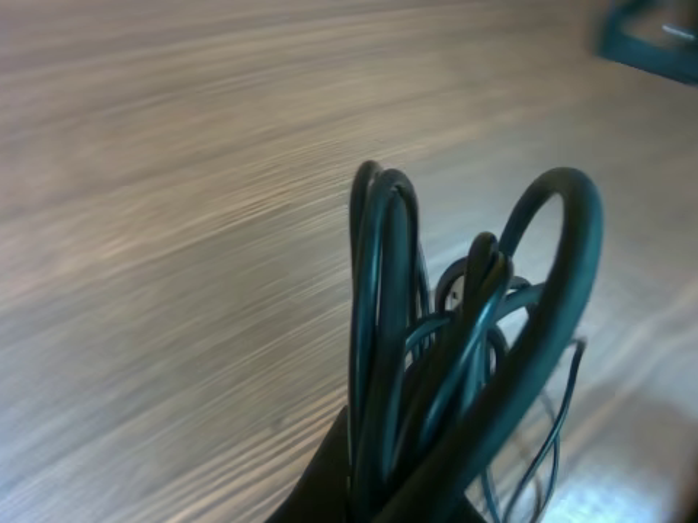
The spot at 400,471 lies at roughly 70 millimetres from the camera.
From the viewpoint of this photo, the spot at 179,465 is 255 millimetres away.
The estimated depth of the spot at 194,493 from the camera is 252 millimetres.
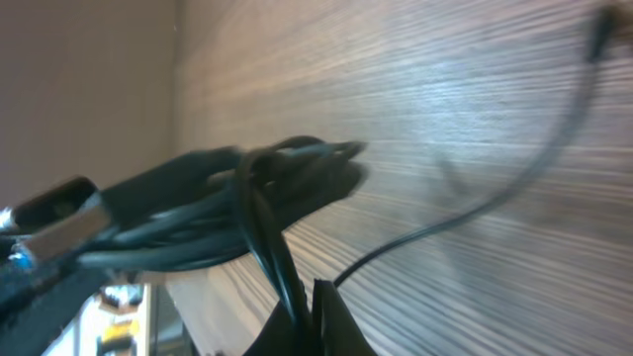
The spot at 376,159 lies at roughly 208 millimetres from the camera.
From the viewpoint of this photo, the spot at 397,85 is 195 millimetres away.
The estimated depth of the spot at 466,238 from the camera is 157 millimetres.
